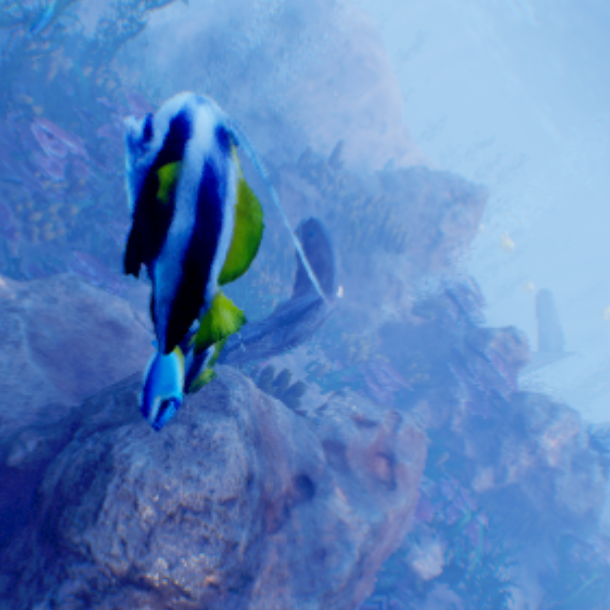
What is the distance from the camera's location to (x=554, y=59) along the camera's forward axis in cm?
4353

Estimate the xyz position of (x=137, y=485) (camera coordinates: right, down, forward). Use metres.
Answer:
(-1.19, 1.28, 4.66)

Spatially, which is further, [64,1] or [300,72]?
[300,72]

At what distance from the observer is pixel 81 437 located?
512 centimetres

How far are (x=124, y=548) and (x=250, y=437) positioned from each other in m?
1.50

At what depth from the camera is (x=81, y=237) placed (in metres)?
10.7

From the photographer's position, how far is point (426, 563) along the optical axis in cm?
1074

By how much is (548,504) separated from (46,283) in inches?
395

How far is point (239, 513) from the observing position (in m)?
5.16

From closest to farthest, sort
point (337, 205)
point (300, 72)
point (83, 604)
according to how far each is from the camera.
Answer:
1. point (83, 604)
2. point (337, 205)
3. point (300, 72)

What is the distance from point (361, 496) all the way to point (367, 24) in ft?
66.9

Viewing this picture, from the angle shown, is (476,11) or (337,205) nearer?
(337,205)

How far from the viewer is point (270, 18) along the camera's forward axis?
23631 mm

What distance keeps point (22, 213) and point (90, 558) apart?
7.11 metres

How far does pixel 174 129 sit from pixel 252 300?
37.7 ft

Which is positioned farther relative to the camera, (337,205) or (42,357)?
(337,205)

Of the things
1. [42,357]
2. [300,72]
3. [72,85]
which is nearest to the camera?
[42,357]

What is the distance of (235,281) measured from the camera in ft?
4.80

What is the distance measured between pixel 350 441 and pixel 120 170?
6.14 metres

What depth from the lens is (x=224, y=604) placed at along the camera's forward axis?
511 cm

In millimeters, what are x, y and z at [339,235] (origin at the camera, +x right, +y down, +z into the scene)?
(634, -1378, 15175)

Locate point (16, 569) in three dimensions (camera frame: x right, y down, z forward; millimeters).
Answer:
(-2051, 1881, 4528)

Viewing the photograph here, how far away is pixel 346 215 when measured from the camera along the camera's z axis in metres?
15.0
